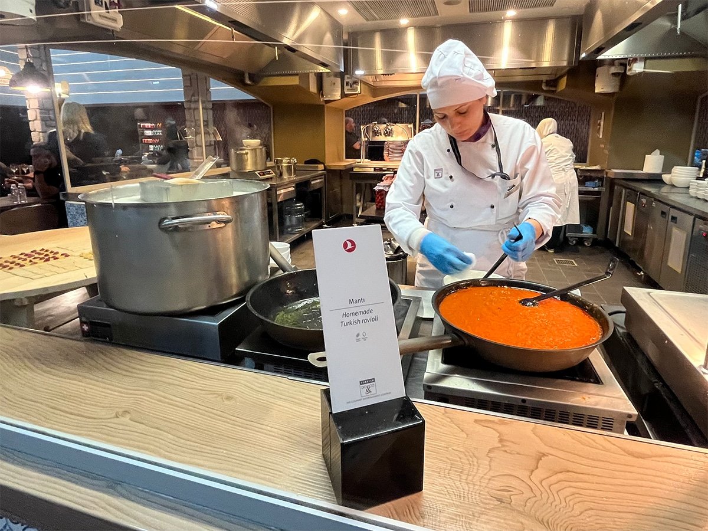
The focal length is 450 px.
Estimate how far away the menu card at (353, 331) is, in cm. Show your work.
Opposite edges: (347, 227), (368, 405)
Real size ≈ 24.8 cm
Size in pixels = sqrt((368 - 347)^2 + (405 - 227)^2) = 179 px
Depth = focal length * real size / size in pixels = 450 * 24.8 / 179 = 62.3 cm
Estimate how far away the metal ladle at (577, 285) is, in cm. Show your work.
Opposite edges: (523, 305), (618, 262)
Real size ≈ 24.2 cm
Size in pixels = sqrt((618 - 523)^2 + (305 - 262)^2) = 104 px
Depth = focal length * real size / size in pixels = 450 * 24.2 / 104 = 104.7 cm
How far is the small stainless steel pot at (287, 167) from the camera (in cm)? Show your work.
Opposite edges: (274, 162), (297, 162)
Real size ≈ 30.9 cm
Size in pixels = 297 - 274 = 23 px
Depth = focal length * real size / size in pixels = 450 * 30.9 / 23 = 604.6 cm
